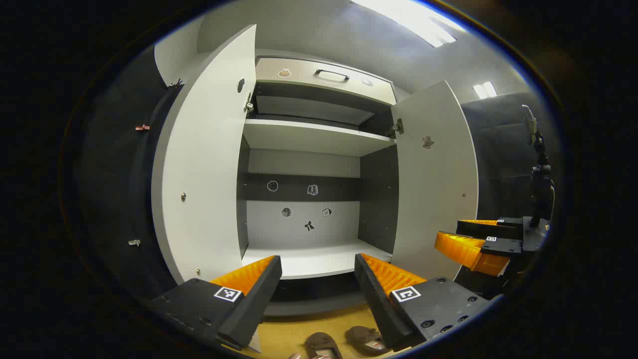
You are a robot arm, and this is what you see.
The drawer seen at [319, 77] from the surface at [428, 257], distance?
0.712 m

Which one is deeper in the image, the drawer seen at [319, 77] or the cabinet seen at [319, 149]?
The cabinet

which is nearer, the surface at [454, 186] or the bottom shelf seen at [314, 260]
The surface at [454, 186]

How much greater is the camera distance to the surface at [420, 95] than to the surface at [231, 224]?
0.077 m

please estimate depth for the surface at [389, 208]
0.519 m

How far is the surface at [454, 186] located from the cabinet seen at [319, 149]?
0.510 m

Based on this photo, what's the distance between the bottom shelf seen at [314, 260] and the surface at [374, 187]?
0.387 m

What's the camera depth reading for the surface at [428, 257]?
0.309 m

